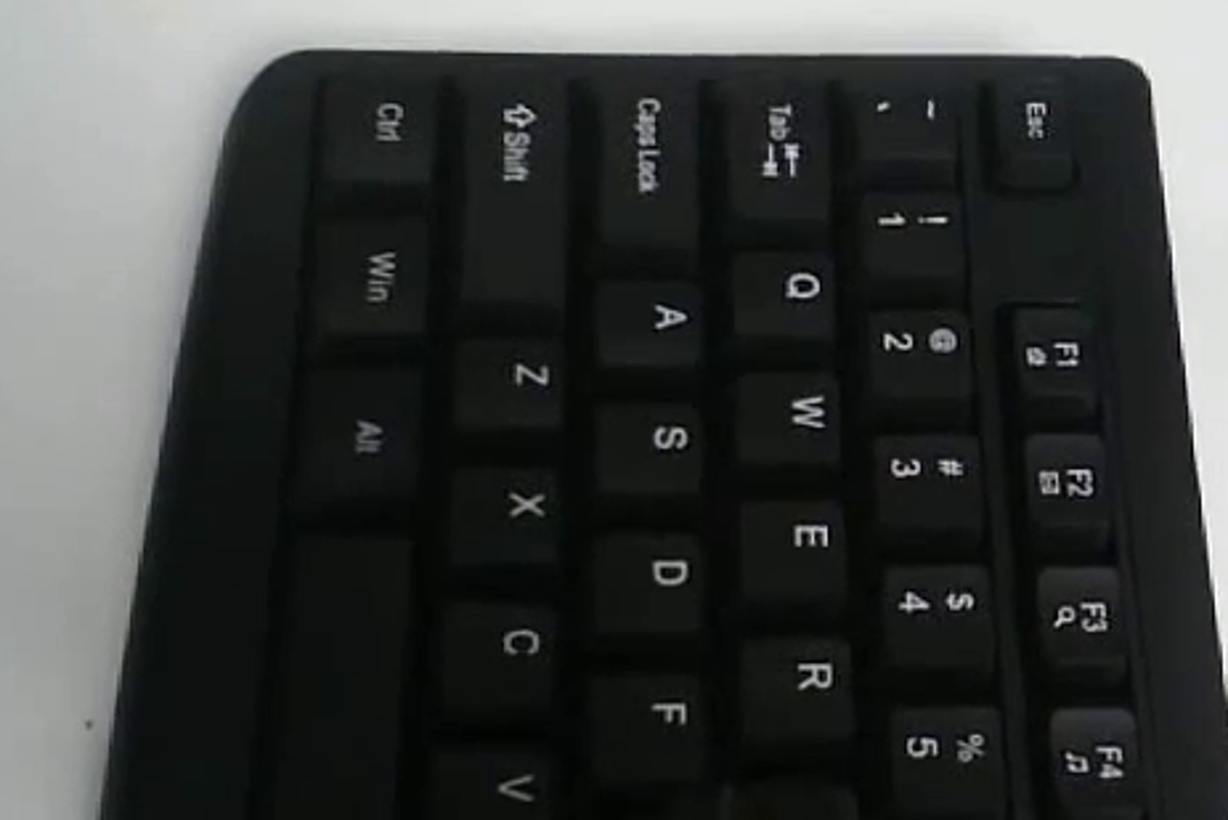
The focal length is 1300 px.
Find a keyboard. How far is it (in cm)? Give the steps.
Position in the image: (667, 425)
Edge pixels: (127, 668), (1204, 567)
Size in pixels = sqrt((1204 - 127)**2 + (668 - 567)**2) = 1082 px
Actual size ~ 14.3 cm
Depth = focal length * actual size / size in pixels = 1300 * 14.3 / 1082 = 17.2 cm
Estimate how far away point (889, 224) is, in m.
0.187
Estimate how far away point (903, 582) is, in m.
0.171
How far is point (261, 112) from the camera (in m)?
0.193
